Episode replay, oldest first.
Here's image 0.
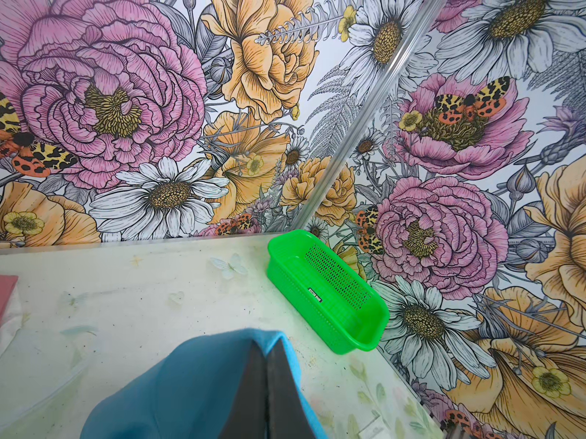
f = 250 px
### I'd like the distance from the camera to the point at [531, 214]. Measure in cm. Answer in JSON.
{"answer_cm": 62.9}

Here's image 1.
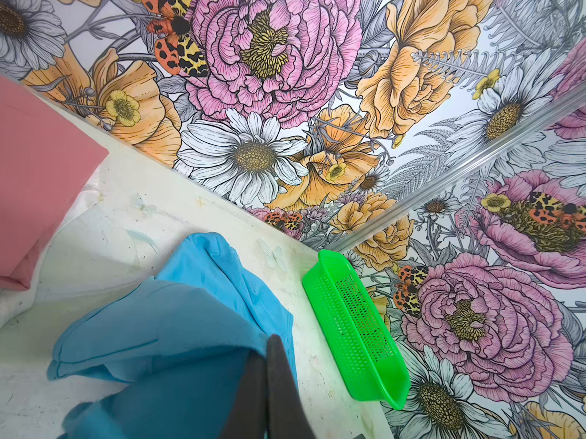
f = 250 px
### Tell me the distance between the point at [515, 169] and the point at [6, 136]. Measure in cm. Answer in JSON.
{"answer_cm": 112.4}

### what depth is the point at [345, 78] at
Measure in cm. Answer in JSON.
{"answer_cm": 53.4}

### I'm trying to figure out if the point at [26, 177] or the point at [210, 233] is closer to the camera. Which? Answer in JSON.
{"answer": "point at [26, 177]"}

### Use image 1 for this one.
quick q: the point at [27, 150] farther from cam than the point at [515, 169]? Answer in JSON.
{"answer": false}

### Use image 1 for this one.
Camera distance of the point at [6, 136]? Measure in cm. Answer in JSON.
{"answer_cm": 22.9}

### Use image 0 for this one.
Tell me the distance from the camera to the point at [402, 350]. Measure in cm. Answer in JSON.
{"answer_cm": 81.8}

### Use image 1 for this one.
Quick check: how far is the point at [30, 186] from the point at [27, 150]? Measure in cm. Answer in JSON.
{"answer_cm": 4.6}

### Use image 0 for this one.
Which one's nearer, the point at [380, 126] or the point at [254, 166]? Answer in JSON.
{"answer": "point at [254, 166]"}

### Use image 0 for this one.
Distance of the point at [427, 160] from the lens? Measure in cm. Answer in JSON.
{"answer_cm": 76.5}

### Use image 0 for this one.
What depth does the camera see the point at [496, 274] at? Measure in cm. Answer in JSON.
{"answer_cm": 67.2}

